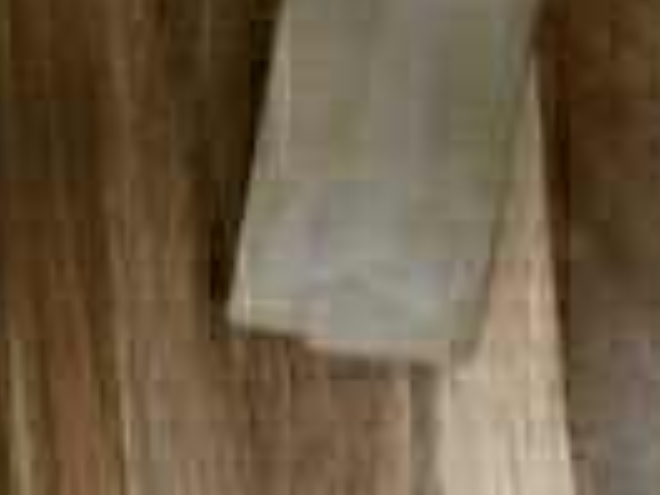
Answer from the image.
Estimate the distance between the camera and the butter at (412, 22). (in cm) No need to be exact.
20 cm
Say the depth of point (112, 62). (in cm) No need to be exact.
23 cm
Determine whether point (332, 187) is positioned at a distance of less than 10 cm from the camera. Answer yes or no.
no
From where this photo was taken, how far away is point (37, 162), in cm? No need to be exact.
23 cm
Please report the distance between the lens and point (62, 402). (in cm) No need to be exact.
23 cm
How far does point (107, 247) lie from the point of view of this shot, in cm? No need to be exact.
23 cm
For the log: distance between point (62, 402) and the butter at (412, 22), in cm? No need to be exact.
8 cm
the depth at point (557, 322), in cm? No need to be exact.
22 cm
